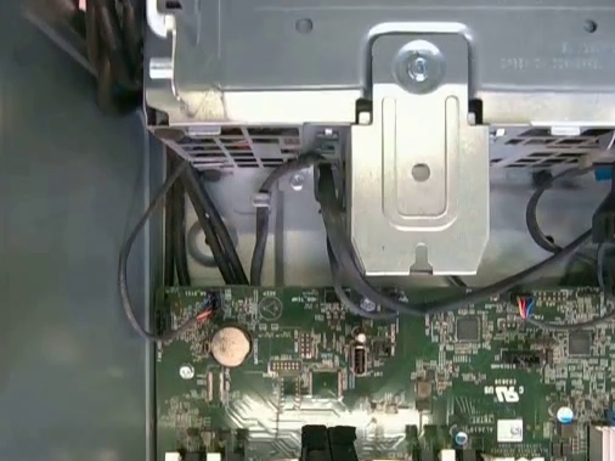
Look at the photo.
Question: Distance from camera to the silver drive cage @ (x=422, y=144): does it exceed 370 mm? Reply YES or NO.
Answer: NO.

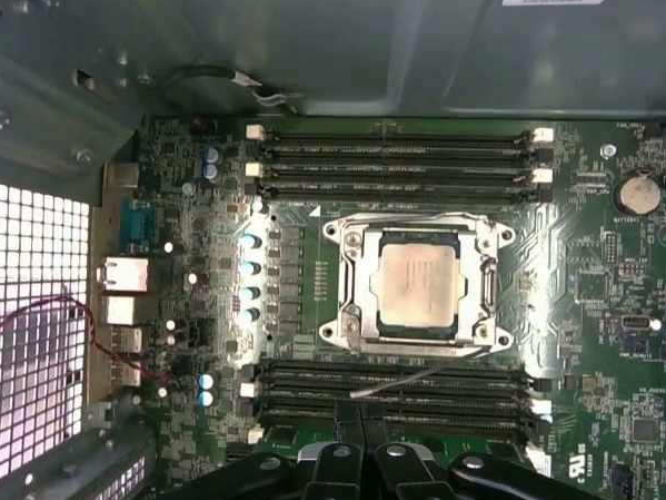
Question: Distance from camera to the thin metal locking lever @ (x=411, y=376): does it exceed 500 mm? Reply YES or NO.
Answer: NO.

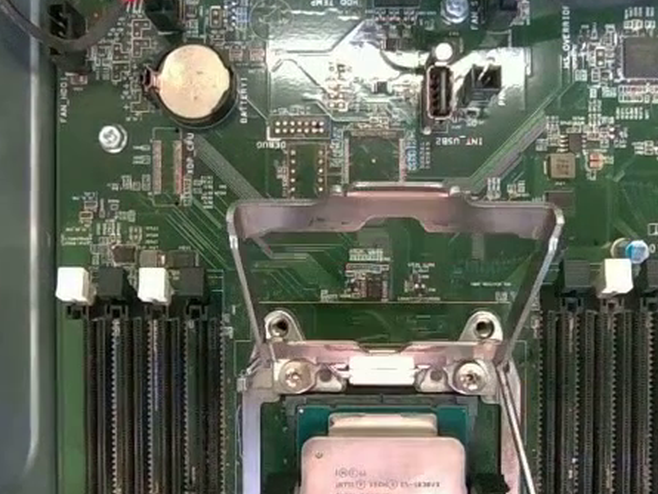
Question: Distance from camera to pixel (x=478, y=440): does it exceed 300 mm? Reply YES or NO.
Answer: NO.

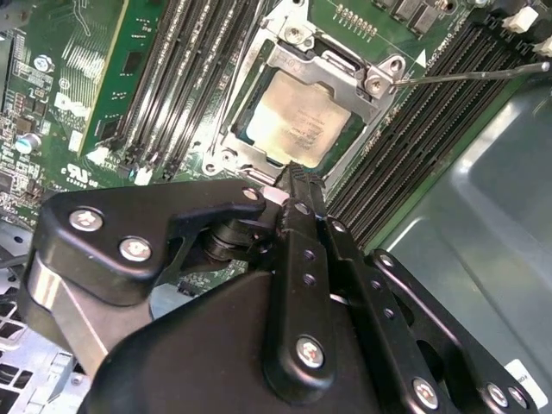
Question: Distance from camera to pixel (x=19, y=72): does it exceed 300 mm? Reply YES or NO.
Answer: NO.

